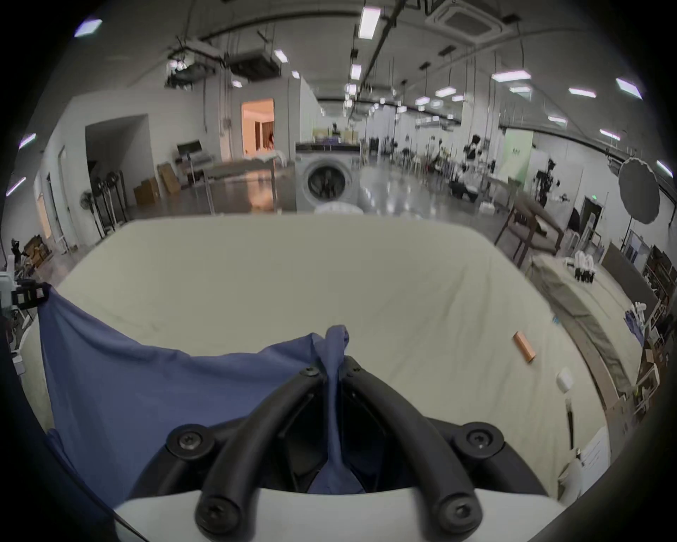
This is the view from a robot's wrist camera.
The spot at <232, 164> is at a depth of 148.5 cm.
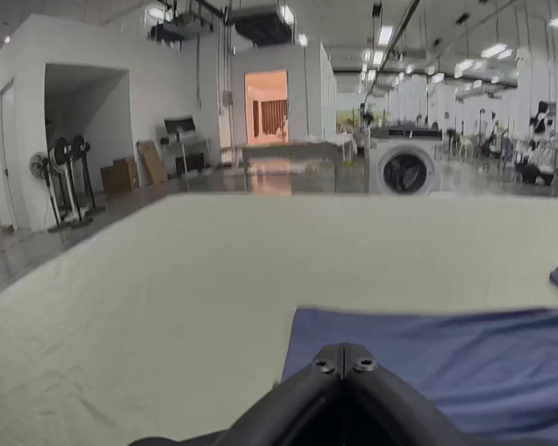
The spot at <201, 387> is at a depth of 28.0 cm.
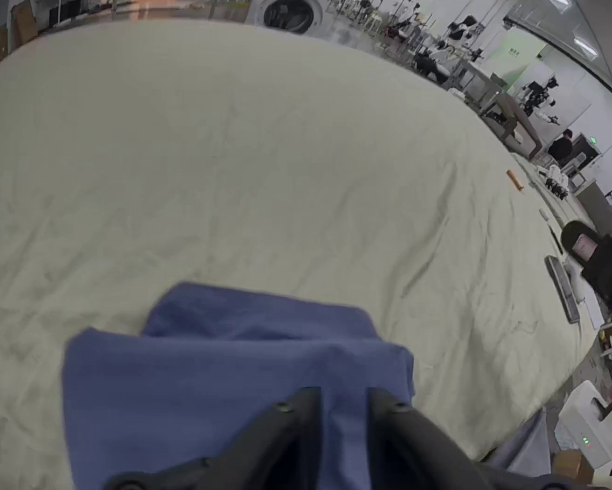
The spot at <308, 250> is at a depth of 24.4 cm.
